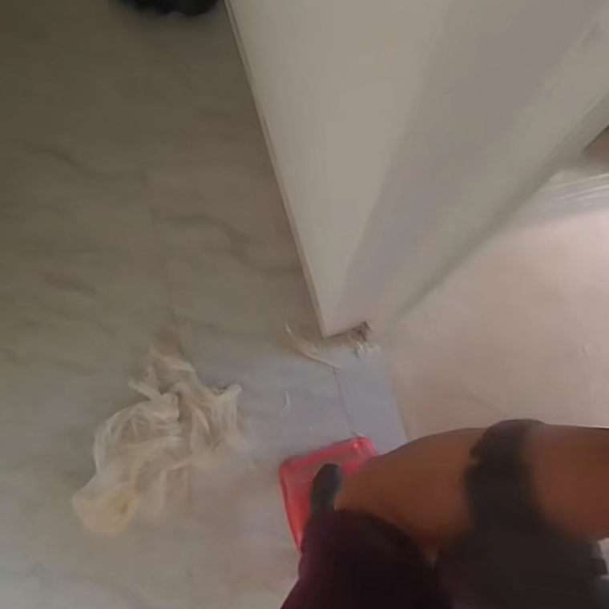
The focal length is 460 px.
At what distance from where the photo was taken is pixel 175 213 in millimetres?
2056

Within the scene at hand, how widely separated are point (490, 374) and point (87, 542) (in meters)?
1.663

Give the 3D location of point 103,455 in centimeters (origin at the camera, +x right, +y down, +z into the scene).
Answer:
(-69.9, 52.6, 161.7)

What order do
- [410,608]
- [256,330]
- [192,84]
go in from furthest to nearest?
1. [192,84]
2. [256,330]
3. [410,608]

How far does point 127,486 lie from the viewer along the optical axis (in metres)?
1.632

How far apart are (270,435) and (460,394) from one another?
2.631 feet

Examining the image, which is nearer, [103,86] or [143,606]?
[143,606]

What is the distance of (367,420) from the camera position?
5.931 feet

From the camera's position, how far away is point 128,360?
2.005 metres

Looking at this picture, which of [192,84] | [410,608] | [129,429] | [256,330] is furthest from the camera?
[192,84]

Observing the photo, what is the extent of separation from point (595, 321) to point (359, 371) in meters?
1.054

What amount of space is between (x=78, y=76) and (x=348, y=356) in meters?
1.557

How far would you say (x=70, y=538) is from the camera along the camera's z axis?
1.619 meters

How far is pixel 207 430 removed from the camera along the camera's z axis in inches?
66.92

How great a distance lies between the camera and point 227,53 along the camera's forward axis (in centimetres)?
203.4

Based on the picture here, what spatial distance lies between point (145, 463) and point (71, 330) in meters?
0.632

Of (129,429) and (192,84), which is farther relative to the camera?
(192,84)

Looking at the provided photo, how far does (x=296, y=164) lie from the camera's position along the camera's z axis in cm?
186.0

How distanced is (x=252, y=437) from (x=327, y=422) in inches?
11.53

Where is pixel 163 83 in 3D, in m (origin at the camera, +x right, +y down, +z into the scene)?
(-0.606, -0.952, 2.003)

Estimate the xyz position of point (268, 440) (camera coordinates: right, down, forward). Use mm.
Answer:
(-135, 513, 1756)

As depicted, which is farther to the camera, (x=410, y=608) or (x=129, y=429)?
(x=129, y=429)

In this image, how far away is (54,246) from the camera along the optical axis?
1820 mm
